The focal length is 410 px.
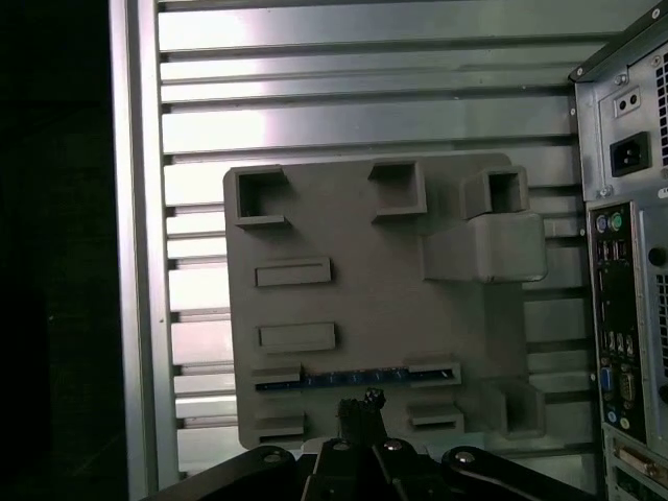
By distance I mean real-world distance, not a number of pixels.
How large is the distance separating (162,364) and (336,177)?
19.0 centimetres

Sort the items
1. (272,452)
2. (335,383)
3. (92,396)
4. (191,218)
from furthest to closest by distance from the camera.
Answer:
(92,396), (191,218), (335,383), (272,452)

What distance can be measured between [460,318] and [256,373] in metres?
0.15

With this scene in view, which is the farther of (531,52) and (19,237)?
(19,237)

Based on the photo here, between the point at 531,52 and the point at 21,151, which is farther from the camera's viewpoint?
the point at 21,151

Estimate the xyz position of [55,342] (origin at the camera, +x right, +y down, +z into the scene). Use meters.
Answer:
(-0.730, 0.230, 1.071)

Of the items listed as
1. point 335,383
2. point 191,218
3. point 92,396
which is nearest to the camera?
point 335,383

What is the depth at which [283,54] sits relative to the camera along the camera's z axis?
0.32m

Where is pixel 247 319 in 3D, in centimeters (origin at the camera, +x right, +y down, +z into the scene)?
(-6.3, 4.7, 30.1)

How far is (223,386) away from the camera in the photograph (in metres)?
0.31

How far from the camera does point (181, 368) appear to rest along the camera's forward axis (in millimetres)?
308

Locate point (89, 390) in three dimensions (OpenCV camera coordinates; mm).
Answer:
(-638, 354, 1064)

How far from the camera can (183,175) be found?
1.019ft

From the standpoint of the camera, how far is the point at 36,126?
1.08 meters

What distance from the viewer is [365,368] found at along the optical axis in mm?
302

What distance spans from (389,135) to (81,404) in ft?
3.71

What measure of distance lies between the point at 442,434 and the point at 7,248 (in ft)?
4.09

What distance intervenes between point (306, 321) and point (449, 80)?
0.702ft

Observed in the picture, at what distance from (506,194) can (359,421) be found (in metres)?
0.21

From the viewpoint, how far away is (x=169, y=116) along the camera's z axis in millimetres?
312

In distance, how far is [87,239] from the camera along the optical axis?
1.07 metres

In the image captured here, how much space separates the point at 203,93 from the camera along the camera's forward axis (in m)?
0.31
